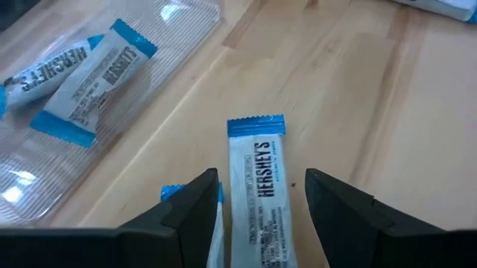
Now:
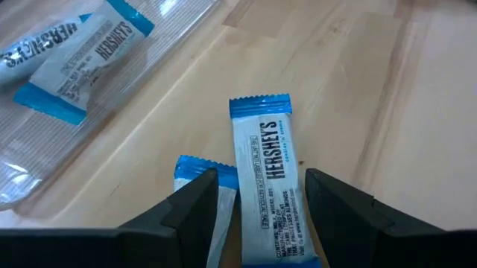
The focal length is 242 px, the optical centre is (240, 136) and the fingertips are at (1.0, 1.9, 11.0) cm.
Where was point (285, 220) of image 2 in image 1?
[271, 236]
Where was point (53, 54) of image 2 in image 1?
[64, 83]
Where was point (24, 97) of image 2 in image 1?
[40, 124]
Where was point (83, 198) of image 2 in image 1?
[94, 215]
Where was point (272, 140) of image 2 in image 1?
[264, 160]
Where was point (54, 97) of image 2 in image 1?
[66, 122]
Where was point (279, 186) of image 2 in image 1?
[268, 204]
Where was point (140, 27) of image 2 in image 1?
[144, 50]
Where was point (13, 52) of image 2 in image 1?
[27, 76]
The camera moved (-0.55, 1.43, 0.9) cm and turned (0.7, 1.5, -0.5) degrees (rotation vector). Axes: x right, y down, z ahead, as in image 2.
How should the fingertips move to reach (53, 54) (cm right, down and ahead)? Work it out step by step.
In image 1: (64, 83)
Lens distortion: small
Corrected for the turn = (64, 83) rotated by (-0.7, -1.5, 0.5) degrees = (55, 83)
Parallax in y = 83 − 54 = 29 px
Pixels from centre = 83 − 136 = -53 px
Depth = (focal length × move down − pixels from centre × move ahead) ÷ parallax = (242 × 1.43 − (-53) × 0.9) ÷ 29 = (346.06 − (-47.7)) ÷ 29 = 393.76 ÷ 29 = 13.6 cm
Right of the camera ≈ -10.7 cm
Down from the camera ≈ -4.6 cm
Offset = (right, down, depth) − fingertips = (-10.7, -4.6, 13.6) − (1.0, 1.9, 11.0) = (-11.7, -6.5, 2.6) cm
Between the fingers? no
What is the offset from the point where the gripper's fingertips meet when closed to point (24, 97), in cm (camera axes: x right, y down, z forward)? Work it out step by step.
In image 1: (40, 124)
Lens distortion: small
Corrected for the turn = (40, 124) rotated by (-0.7, -1.5, 0.5) degrees = (29, 125)
Parallax in y = 125 − 97 = 28 px
Pixels from centre = 125 − 136 = -11 px
Depth = (focal length × move down − pixels from centre × move ahead) ÷ parallax = (242 × 1.43 − (-11) × 0.9) ÷ 28 = (346.06 − (-9.9)) ÷ 28 = 355.96 ÷ 28 = 12.7 cm
Right of the camera ≈ -11.5 cm
Down from the camera ≈ -2.1 cm
Offset = (right, down, depth) − fingertips = (-11.5, -2.1, 12.7) − (1.0, 1.9, 11.0) = (-12.5, -4.0, 1.7) cm
Between the fingers? no
